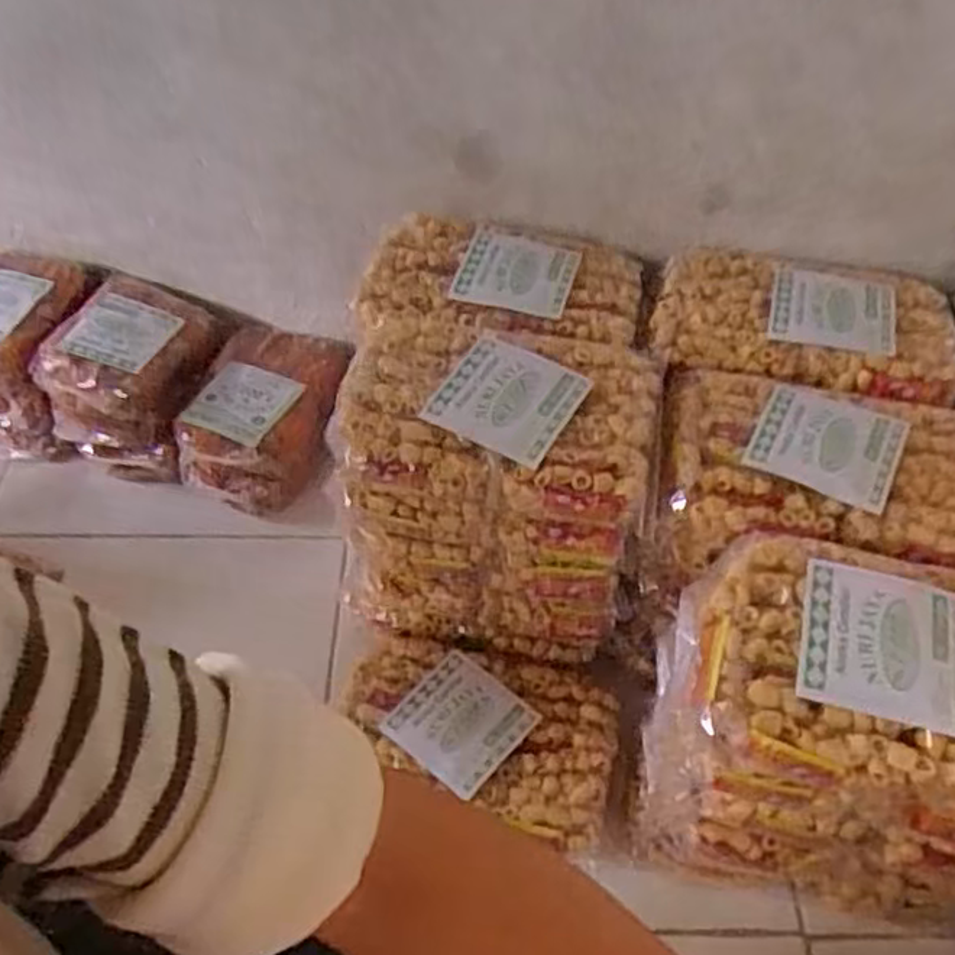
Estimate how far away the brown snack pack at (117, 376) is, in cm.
102.2
